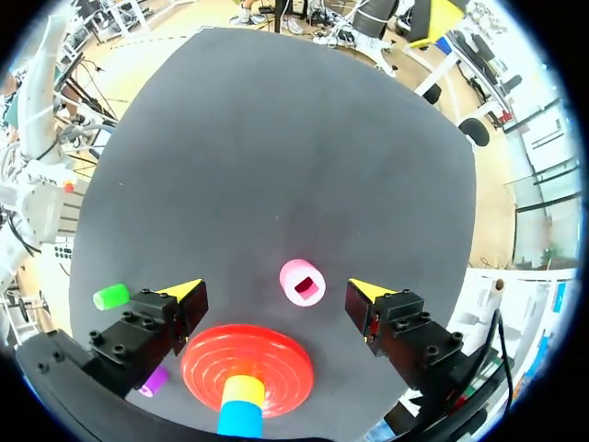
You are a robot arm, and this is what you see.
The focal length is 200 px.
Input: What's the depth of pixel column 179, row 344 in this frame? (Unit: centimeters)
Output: Its depth is about 6.7 centimeters.
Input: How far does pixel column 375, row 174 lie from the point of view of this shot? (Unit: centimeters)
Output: 22.4 centimeters.
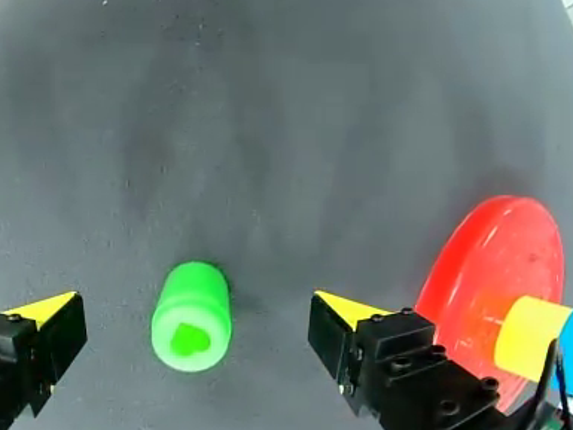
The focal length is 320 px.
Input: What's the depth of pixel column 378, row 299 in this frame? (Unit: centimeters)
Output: Its depth is about 14.9 centimeters.
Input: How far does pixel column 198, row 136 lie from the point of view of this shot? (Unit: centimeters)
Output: 12.8 centimeters.
